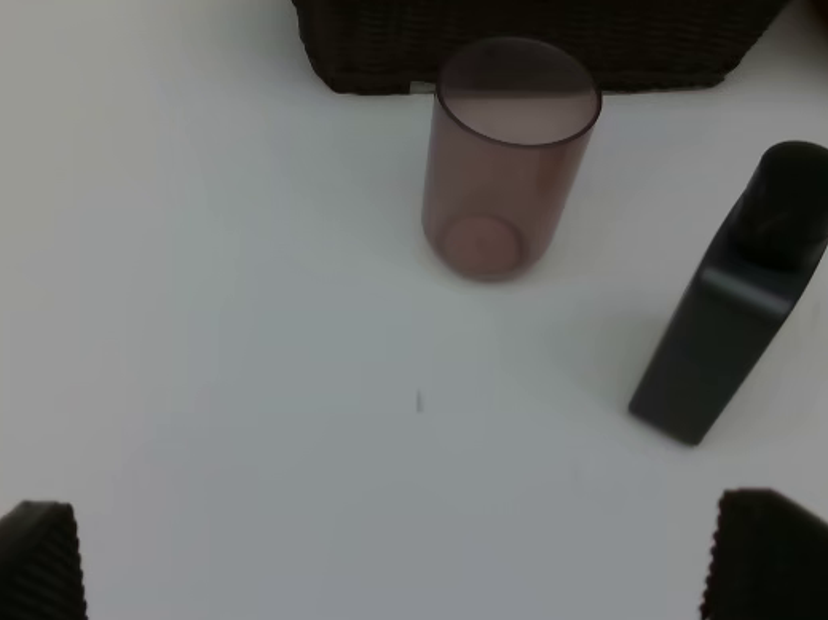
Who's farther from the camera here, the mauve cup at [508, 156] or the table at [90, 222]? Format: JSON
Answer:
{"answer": "table"}
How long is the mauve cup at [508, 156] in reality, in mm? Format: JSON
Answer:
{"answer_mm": 112}
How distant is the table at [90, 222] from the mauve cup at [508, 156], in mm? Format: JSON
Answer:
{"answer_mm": 208}
